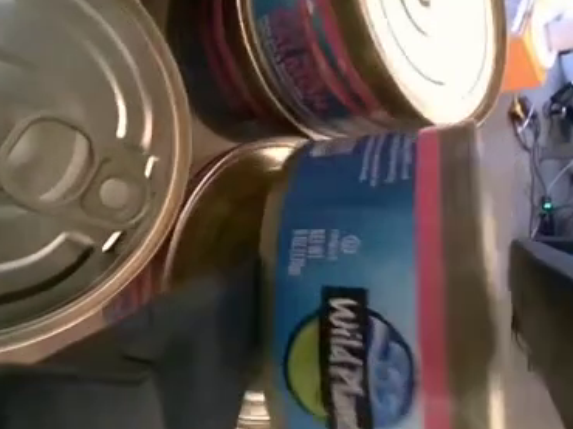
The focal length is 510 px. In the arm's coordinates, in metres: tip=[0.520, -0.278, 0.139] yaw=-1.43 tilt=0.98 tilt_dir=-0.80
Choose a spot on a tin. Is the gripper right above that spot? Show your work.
Tin: at (361, 288)
Going straight down, the gripper lands at: (242, 258)
Error right in the picture: about -0.022 m (as if seen from straight overhead; perspective puts the point's pixel right of the landing spot)
Error up in the picture: about -0.004 m
Picture right, in the arm's axes = (cos(yaw), sin(yaw)) = (cos(-1.43), sin(-1.43)) = (0.140, -0.990)
Picture up, in the arm's axes = (-sin(yaw), cos(yaw)) = (0.990, 0.140)
Move = error right * picture right + error up * picture up = -0.022 * (0.140, -0.990) + (-0.004) * (0.990, 0.140) = (-0.007, 0.021) m
Goal = tip + move = (0.520, -0.278) + (-0.007, 0.021) = (0.513, -0.257) m
Distance to move = sqrt((-0.007)^2 + 0.021^2) = 0.022 m
Lined up (within 0.02 m)? 0.022 >= 0.02, so no
